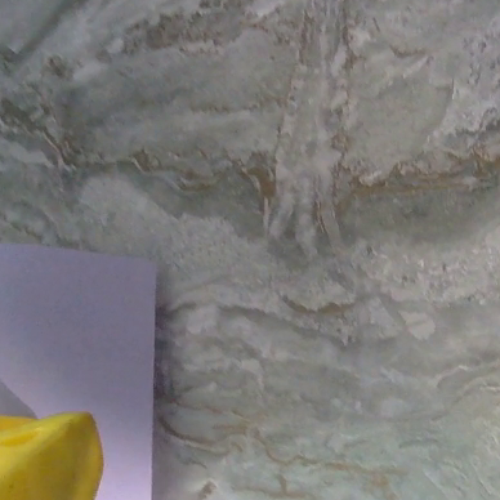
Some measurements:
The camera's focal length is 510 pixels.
how much further does the gripper need to advance to be level with the paper at x=61, y=320
Measure in centimetres. Reply in plain English.
The forward distance from the fingertips along the tool axis to the paper at x=61, y=320 is 15.3 cm.
Where is the paper at x=61, y=320 left-right relative to the gripper fingers, and how far in centimetres? Reply in plain English.
The arm's lateral step to align the jaws with the paper at x=61, y=320 is 13.3 cm left.
